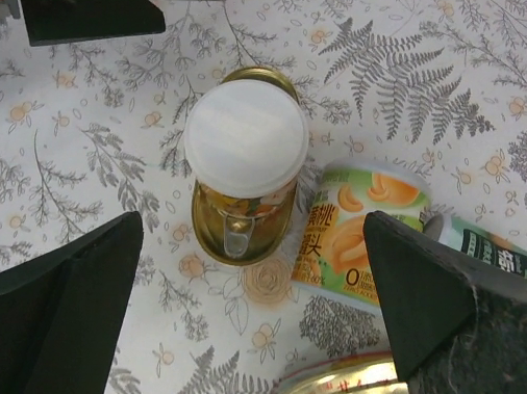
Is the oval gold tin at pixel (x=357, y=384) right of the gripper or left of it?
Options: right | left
right
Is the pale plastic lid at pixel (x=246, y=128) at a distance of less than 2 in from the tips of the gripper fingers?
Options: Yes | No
No
